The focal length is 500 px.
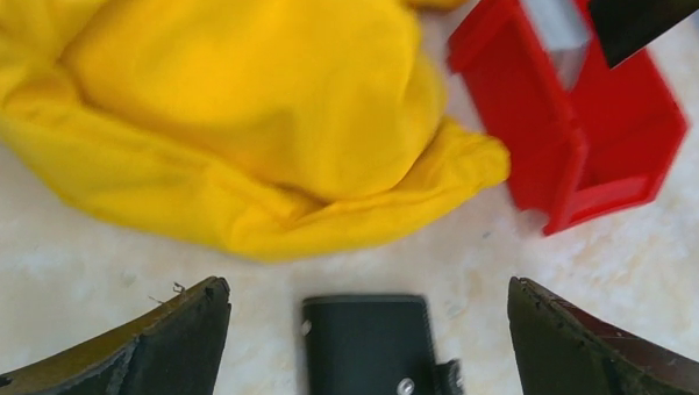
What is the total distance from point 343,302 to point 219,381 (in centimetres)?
7.5

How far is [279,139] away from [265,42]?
44 millimetres

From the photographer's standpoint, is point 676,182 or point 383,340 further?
point 676,182

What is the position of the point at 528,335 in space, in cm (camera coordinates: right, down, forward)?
(4.7, 3.6, 12.7)

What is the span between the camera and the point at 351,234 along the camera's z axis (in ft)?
0.85

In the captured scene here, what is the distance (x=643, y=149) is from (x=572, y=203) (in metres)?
0.09

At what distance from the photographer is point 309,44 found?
0.23 metres

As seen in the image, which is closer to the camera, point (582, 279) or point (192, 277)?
point (192, 277)

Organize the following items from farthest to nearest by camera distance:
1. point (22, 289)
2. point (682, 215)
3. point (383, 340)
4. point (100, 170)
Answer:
1. point (682, 215)
2. point (383, 340)
3. point (22, 289)
4. point (100, 170)

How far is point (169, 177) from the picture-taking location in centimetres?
22.5

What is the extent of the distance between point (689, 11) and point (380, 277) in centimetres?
23.5

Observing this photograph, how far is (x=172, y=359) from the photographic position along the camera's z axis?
106 mm

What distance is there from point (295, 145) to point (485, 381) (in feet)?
0.61

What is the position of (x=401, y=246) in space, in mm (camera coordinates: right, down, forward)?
(33, 31, 316)

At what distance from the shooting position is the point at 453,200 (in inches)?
11.18

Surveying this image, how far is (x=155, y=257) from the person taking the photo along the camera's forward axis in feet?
0.85

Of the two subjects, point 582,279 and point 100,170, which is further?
point 582,279

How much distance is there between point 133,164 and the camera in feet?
0.70

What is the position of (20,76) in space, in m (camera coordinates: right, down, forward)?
(-0.117, -0.043, 0.183)

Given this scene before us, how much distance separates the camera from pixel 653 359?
83 millimetres

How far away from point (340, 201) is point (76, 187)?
12.5cm

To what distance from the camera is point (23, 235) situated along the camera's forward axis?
242mm

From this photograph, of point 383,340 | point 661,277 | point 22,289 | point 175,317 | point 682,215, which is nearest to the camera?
point 175,317
